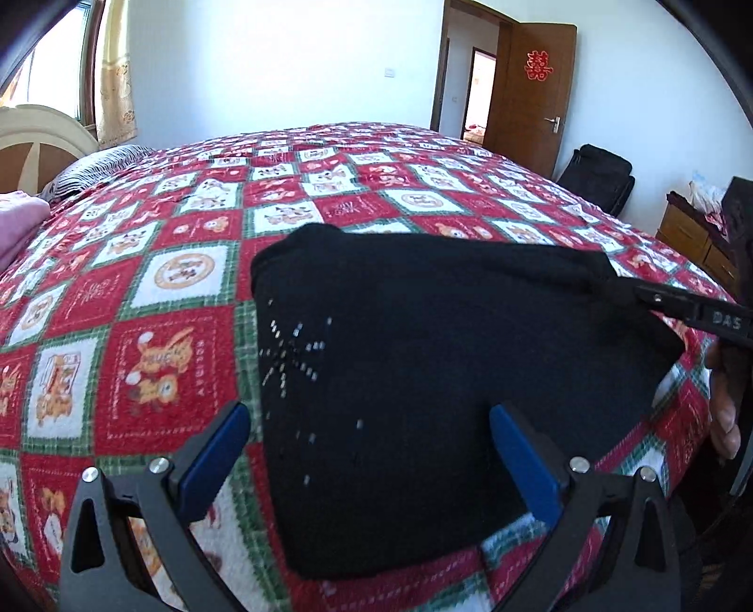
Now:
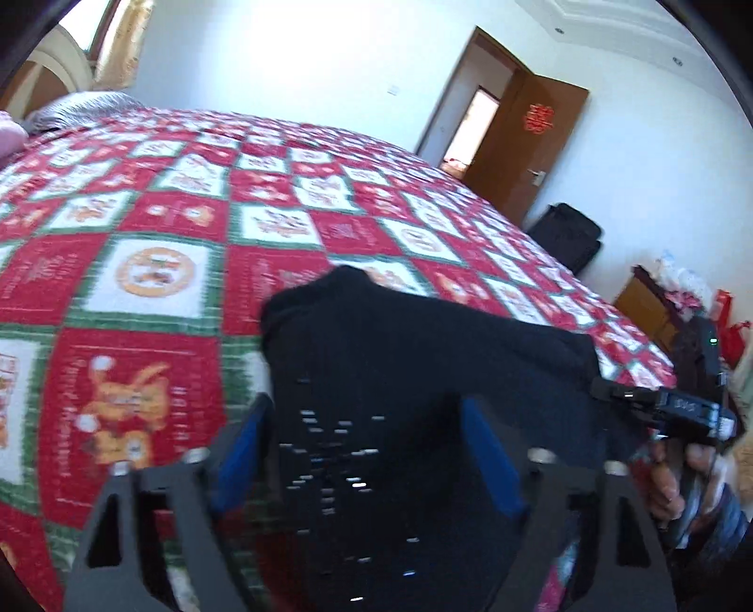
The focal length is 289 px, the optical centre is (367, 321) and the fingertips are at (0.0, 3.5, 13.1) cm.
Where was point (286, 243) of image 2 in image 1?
[293, 228]
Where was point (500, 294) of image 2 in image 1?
[507, 232]
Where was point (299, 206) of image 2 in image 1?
[306, 197]
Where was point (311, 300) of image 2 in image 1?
[282, 252]
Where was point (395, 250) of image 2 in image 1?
[394, 212]
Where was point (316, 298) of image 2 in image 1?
[286, 251]
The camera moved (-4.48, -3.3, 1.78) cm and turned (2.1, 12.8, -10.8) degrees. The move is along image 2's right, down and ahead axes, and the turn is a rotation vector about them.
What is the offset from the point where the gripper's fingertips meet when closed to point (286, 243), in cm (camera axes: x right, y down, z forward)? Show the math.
In image 1: (293, 228)
Lens distortion: small
With the camera's turn undone = (293, 228) rotated by (-2.1, -12.8, 10.8) degrees = (240, 213)
Disparity in x = 240 - 286 = -46 px
Pixels from centre = 240 - 367 = -127 px
Depth = (focal length · move right - pixels from centre · move ahead) / disparity = (289 · (-4.48) - (-127) · 1.78) / (-46) = (-1294.72 - (-226.06)) / (-46) = -1068.66 / (-46) = 23.2 cm
Right of the camera ≈ -6.9 cm
Down from the camera ≈ -6.7 cm
Offset = (right, down, depth) - fingertips = (-6.9, -6.7, 23.2) - (0.0, 3.5, 13.1) = (-6.9, -10.2, 10.1) cm
Is that point where the fingertips would close? no
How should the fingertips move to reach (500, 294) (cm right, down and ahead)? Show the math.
In image 1: (507, 232)
Lens distortion: too large to triangulate
Depth by eye ≈ 30.6 cm
Right of the camera ≈ 15.3 cm
Down from the camera ≈ -3.0 cm
Offset = (right, down, depth) - fingertips = (15.3, -3.0, 30.6) - (0.0, 3.5, 13.1) = (15.3, -6.5, 17.5) cm
Is that point where the fingertips would close? no
